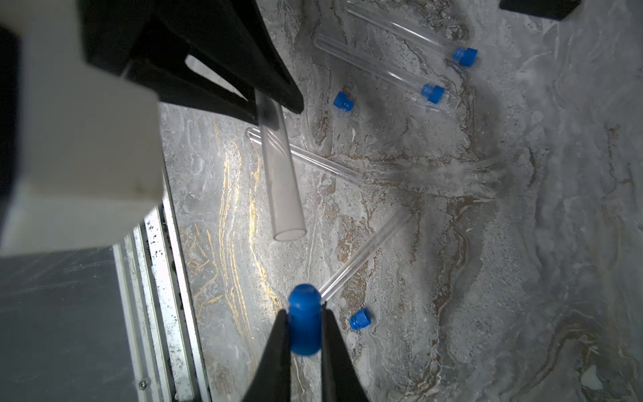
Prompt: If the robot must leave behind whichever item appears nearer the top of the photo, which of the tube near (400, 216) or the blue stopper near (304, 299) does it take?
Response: the blue stopper

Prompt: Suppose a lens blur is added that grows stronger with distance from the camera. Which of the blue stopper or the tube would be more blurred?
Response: the tube

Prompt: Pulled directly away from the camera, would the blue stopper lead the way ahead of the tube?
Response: no

